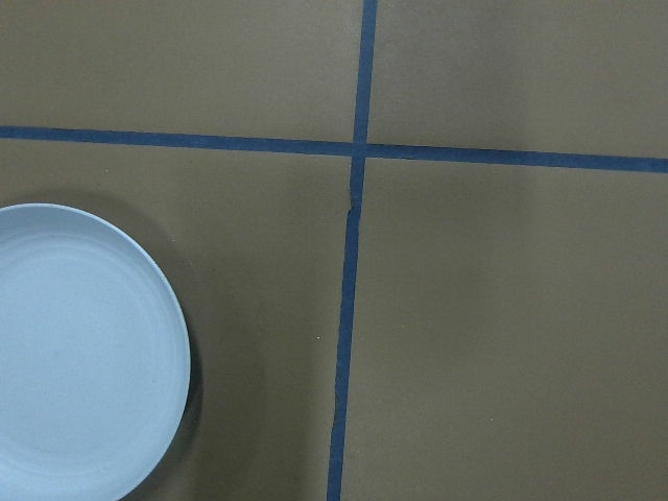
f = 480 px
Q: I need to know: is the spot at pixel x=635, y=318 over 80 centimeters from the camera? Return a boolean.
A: False
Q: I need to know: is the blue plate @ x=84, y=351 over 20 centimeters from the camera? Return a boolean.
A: True
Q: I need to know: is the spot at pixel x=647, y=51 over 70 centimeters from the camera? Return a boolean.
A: False
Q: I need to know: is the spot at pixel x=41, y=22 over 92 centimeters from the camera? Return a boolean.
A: False
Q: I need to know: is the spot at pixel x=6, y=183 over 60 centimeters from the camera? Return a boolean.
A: False
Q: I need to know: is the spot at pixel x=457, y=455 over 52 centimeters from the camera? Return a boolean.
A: False
